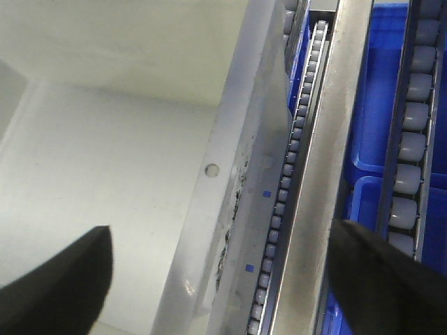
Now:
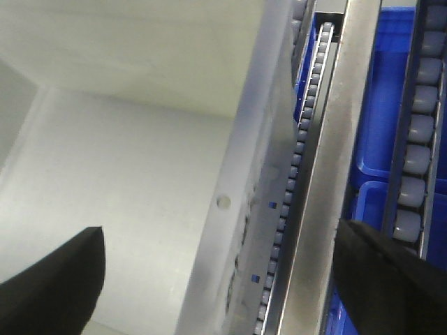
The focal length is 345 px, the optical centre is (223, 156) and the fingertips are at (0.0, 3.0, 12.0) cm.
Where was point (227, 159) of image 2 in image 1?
[215, 128]
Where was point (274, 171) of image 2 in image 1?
[267, 160]
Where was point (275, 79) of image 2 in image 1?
[265, 54]
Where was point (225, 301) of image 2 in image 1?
[215, 277]
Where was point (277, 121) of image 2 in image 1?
[269, 107]
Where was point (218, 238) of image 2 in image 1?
[206, 205]
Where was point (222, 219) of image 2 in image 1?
[210, 186]
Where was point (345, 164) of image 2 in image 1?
[339, 152]
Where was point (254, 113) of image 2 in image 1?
[243, 82]
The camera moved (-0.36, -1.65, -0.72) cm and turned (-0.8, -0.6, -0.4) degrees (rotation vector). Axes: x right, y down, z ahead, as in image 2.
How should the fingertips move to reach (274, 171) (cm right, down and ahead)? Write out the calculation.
In image 1: (267, 160)
Lens distortion: small
Without the rotation = (267, 160) rotated by (0.8, 0.6, 0.4) degrees = (271, 156)
Parallax in y = 156 - 171 = -15 px
Pixels from centre = 156 - 156 = 0 px
Depth = (focal length * move down - pixels from centre * move ahead) / parallax = (345 * (-1.65) - 0 * (-0.72)) / (-15) = (-569.25 - 0) / (-15) = -569.25 / (-15) = 38.0 cm
Right of the camera = (x - centre x) * depth / focal length = (274 - 223) * 38.0 / 345 = 5.6 cm
Down from the camera = (y - centre y) * depth / focal length = (171 - 156) * 38.0 / 345 = 1.7 cm
Offset = (right, down, depth) - fingertips = (5.6, 1.7, 38.0) - (0.0, 3.0, 12.0) = (5.6, -1.3, 26.0) cm
Between the fingers? no
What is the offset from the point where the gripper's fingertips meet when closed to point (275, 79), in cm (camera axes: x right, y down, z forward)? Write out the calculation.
In image 1: (265, 54)
Lens distortion: small
Without the rotation = (265, 54) rotated by (0.8, 0.6, 0.4) degrees = (270, 49)
Parallax in y = 49 - 79 = -30 px
Pixels from centre = 49 - 156 = -107 px
Depth = (focal length * move down - pixels from centre * move ahead) / parallax = (345 * (-1.65) - (-107) * (-0.72)) / (-30) = (-569.25 - 77.04) / (-30) = -646.29 / (-30) = 21.5 cm
Right of the camera = (x - centre x) * depth / focal length = (275 - 223) * 21.5 / 345 = 3.2 cm
Down from the camera = (y - centre y) * depth / focal length = (79 - 156) * 21.5 / 345 = -4.8 cm
Offset = (right, down, depth) - fingertips = (3.2, -4.8, 21.5) - (0.0, 3.0, 12.0) = (3.2, -7.8, 9.5) cm
Between the fingers? no
